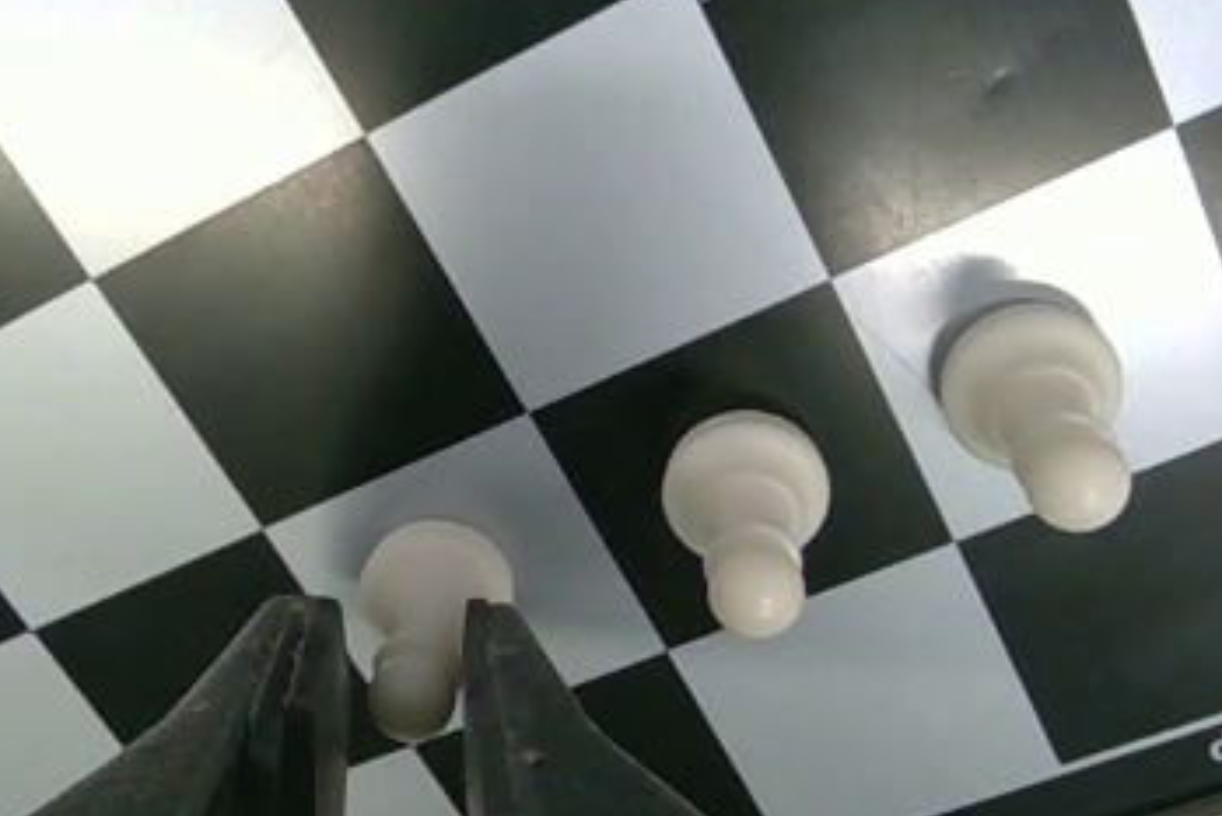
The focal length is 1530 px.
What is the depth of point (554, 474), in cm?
15.3
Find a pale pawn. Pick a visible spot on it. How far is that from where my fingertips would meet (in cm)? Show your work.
Where the fingertips would meet: at (399, 633), depth ~ 14.9 cm
Pale pawn: at (432, 579), depth ~ 15.5 cm
Forward = object depth - fingertip depth = 15.5 - 14.9 = 0.6 cm
Right of the fingertips ~ 0.3 cm
Down from the fingertips ~ -0.5 cm
Total distance = sqrt(forward**2 + right**2 + down**2) = sqrt(0.6**2 + 0.3**2 + (-0.5)**2) = 0.8 cm
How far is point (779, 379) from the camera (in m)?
0.145
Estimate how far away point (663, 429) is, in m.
0.149
